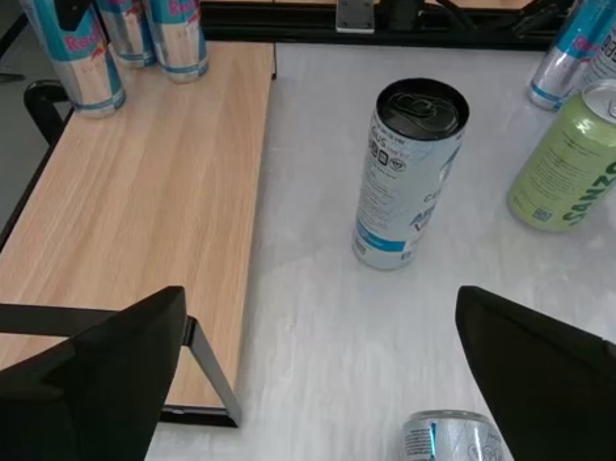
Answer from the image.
Horizontally in the image, which side of the green can at x=604, y=131 is the gripper on?
[a] right
[b] left
b
Is the silver can at x=447, y=435 to be moved right or left in the image to line up with the gripper, which stays still?
[a] left
[b] right
a
Which way, up or down in the image, would the silver can at x=447, y=435 have to slide to end up at the green can at x=604, y=131?
[a] down
[b] up
b
Along the gripper's pointing axis, does a displacement of 0.097 m bring the fingertips beyond the plane level with the green can at x=604, y=131?
[a] No
[b] Yes
a
